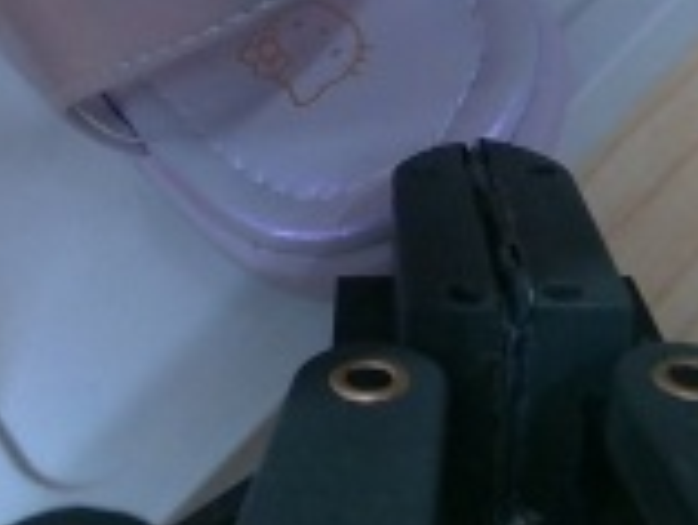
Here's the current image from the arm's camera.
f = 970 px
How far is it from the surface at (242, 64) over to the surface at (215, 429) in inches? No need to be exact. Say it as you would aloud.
Two inches

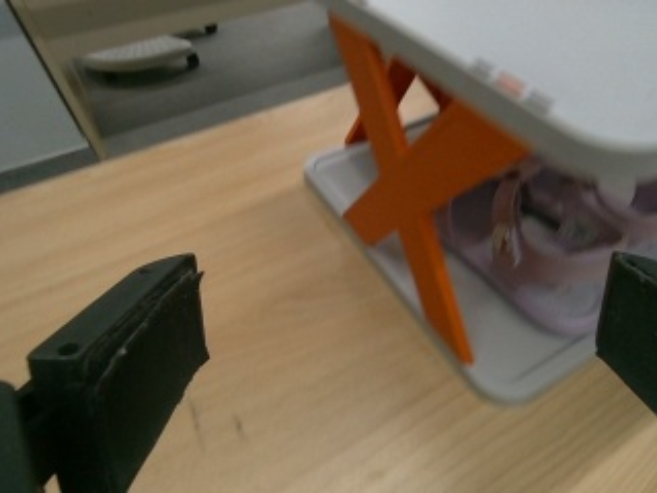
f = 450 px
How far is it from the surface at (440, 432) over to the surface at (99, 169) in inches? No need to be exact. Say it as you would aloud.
Fifteen inches

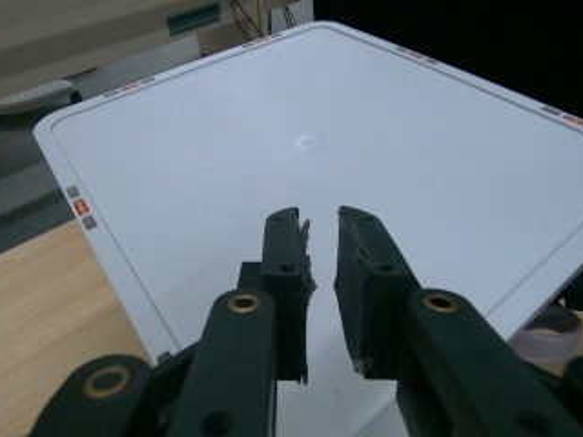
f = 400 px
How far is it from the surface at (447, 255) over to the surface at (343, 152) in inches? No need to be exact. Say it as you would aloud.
Three inches

